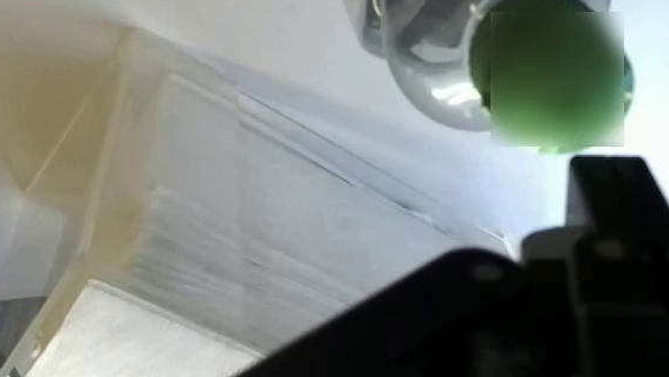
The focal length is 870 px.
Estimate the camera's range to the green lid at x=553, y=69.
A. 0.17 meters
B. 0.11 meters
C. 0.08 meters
A.
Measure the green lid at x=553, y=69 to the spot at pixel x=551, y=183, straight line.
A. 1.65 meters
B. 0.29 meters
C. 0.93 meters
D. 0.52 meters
B.
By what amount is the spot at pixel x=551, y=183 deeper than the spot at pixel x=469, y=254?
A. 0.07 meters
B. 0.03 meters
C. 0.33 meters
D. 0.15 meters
C.
